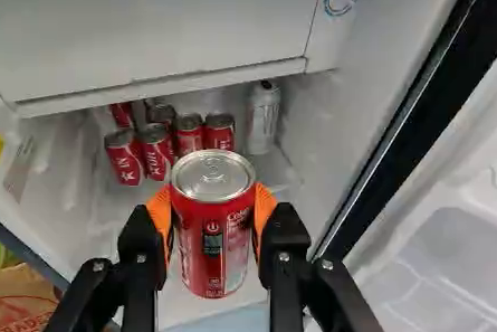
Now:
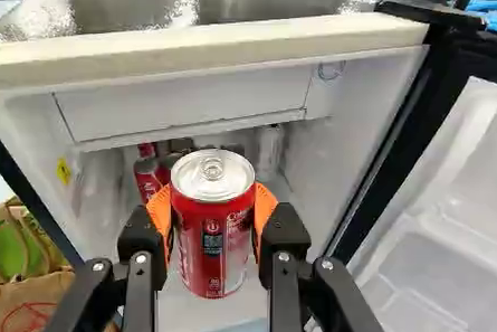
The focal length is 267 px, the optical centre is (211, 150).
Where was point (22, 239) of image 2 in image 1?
out of view
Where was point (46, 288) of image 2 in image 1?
[15, 280]
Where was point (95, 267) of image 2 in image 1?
on the gripper
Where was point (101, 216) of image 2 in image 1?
[61, 199]
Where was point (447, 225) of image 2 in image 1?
out of view
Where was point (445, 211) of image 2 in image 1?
[496, 178]
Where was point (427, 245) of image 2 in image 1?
[467, 223]
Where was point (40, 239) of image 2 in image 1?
hidden
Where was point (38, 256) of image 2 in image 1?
hidden
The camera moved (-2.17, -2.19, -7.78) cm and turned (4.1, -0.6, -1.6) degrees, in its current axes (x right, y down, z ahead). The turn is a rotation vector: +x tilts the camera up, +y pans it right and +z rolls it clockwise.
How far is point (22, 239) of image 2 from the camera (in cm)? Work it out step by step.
Match in image 1: out of view, so can't triangulate
Depth by eye ~ 76.8 cm
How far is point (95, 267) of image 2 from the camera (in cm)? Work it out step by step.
Match in image 1: it moves with the camera, so can't triangulate
Depth by eye ~ 12.2 cm
